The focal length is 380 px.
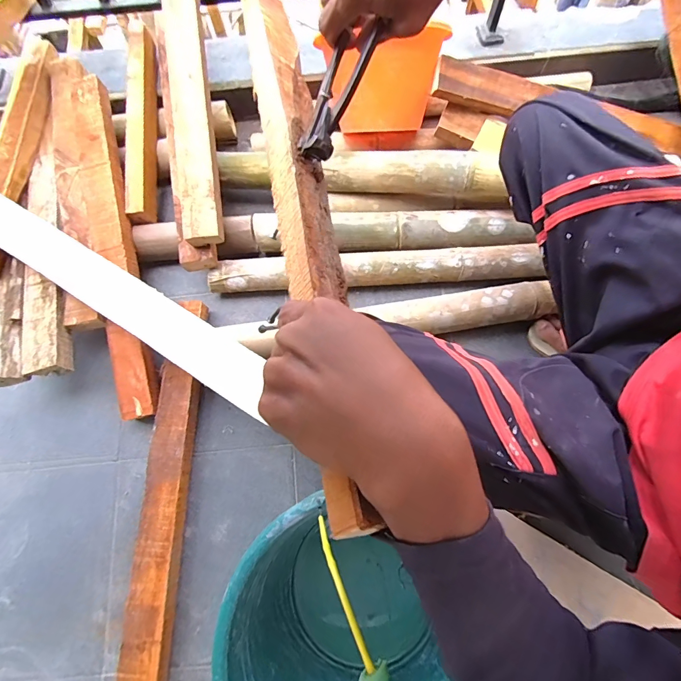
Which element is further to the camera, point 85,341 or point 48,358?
point 85,341

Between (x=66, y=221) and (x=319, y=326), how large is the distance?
0.682m

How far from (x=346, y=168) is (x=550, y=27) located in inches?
21.42

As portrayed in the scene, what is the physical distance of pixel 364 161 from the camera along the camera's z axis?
668mm

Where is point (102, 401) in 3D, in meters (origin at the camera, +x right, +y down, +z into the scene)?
(-0.413, 0.106, 0.659)

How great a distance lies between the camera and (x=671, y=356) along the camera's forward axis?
37.1 cm

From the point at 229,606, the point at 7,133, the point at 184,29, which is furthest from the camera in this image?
the point at 7,133

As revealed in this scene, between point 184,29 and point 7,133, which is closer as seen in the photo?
point 184,29

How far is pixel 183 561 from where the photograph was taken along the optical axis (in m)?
0.584

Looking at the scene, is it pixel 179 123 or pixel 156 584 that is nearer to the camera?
pixel 156 584

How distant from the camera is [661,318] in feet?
1.301

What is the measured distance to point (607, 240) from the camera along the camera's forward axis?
0.415 meters

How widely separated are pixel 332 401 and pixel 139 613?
58.1 centimetres

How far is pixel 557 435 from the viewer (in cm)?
31.2

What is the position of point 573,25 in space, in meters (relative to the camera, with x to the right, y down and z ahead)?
(0.480, -0.649, 0.781)

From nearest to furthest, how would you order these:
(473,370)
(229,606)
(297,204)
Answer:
(297,204) → (473,370) → (229,606)

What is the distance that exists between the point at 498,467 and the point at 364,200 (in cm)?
54.8

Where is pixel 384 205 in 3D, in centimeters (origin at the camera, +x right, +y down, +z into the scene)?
(8.4, -25.4, 71.3)

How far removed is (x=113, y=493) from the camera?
24.31 inches

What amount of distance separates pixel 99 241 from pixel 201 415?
33.9cm

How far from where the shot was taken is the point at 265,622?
1.515 ft

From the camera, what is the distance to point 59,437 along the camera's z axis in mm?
637

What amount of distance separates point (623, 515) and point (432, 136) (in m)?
0.698
